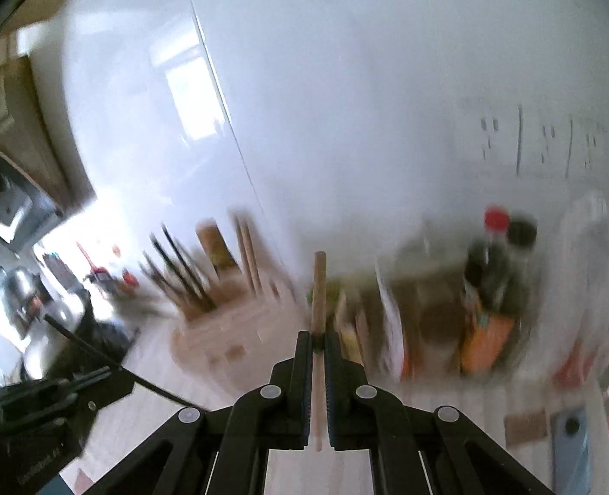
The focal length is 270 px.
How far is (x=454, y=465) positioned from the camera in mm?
39

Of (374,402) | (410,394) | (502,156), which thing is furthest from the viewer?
(410,394)

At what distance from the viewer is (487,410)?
23.2 centimetres

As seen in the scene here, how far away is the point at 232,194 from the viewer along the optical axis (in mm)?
323

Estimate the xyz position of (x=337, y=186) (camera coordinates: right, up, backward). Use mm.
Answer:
(36, 68, -288)

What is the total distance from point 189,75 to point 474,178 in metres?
0.339

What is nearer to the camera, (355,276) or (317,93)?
(317,93)

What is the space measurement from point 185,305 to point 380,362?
0.255 metres

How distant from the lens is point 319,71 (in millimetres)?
216

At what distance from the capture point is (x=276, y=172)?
0.294m

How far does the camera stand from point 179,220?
0.366 m

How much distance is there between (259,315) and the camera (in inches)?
9.28

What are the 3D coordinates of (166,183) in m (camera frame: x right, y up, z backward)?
(-0.195, 0.094, -0.330)

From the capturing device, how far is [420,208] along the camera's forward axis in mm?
277

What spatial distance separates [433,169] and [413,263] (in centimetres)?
11.9

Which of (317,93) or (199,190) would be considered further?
(199,190)

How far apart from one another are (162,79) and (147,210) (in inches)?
8.10

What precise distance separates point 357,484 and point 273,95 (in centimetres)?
44.6

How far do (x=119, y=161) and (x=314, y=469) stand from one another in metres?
0.510

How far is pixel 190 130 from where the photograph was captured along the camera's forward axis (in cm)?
27.9

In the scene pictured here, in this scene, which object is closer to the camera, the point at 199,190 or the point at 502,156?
the point at 502,156

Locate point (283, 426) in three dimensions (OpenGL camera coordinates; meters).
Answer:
(-0.007, -0.050, -0.062)

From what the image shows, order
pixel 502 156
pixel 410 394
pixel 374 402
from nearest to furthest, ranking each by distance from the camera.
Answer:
pixel 374 402, pixel 502 156, pixel 410 394
